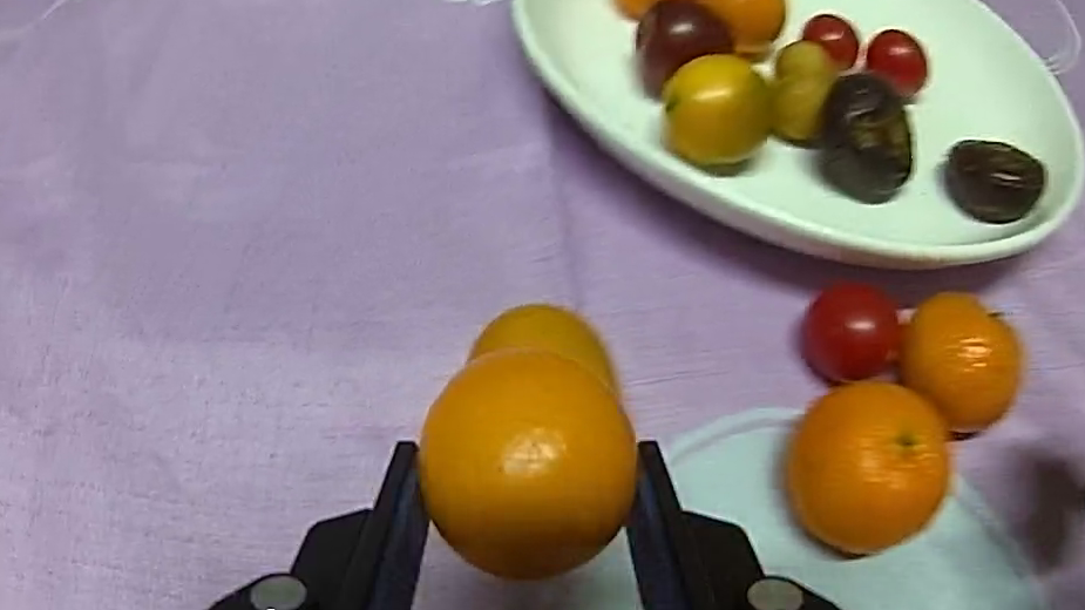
Operator: If the red tomato @ 852,323 were picked up and set down right beside the yellow fruit @ 526,445, would it have moved mostly toward the camera or away from the camera?
Robot: Toward the camera
Operator: If the two objects were slid sideways until they lined up along the camera's line of sight, which would block the other from view, the red tomato @ 852,323 or the yellow fruit @ 526,445?
Robot: The yellow fruit
Operator: When swapping the red tomato @ 852,323 and the yellow fruit @ 526,445, which object travels toward the left of the frame: the yellow fruit @ 526,445 or the red tomato @ 852,323?
Robot: The red tomato
Operator: If every pixel's x is replaced by image width minus x, does the red tomato @ 852,323 then sit to the right or left of the yellow fruit @ 526,445?
Robot: Left
